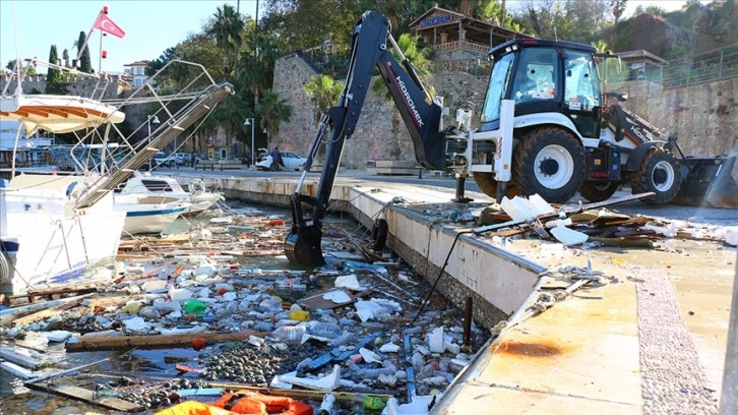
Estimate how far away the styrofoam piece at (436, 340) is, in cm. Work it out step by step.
Endpoints: (436, 327), (437, 353)
True size ≈ 25.6 cm
Size in the image = sqrt((437 - 436)^2 + (353 - 327)^2) = 26 px
Focal length ≈ 570 px
Depth = focal length * true size / size in the image = 570 * 25.6 / 26 = 561.2 cm
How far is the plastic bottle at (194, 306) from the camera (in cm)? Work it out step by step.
Endpoints: (182, 305), (206, 307)
True size ≈ 31.2 cm
Size in the image = sqrt((206 - 182)^2 + (307 - 305)^2) = 24 px
Depth = focal length * true size / size in the image = 570 * 31.2 / 24 = 741.0 cm
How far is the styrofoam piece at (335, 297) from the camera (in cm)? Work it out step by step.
Endpoints: (322, 297), (349, 296)
True size ≈ 37.0 cm
Size in the image = sqrt((349 - 322)^2 + (297 - 296)^2) = 27 px
Depth = focal length * true size / size in the image = 570 * 37.0 / 27 = 781.1 cm
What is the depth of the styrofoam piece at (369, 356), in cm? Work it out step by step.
Endpoints: (358, 352), (382, 362)
True size ≈ 23.9 cm
Size in the image = sqrt((382 - 358)^2 + (362 - 352)^2) = 26 px
Depth = focal length * true size / size in the image = 570 * 23.9 / 26 = 524.0 cm
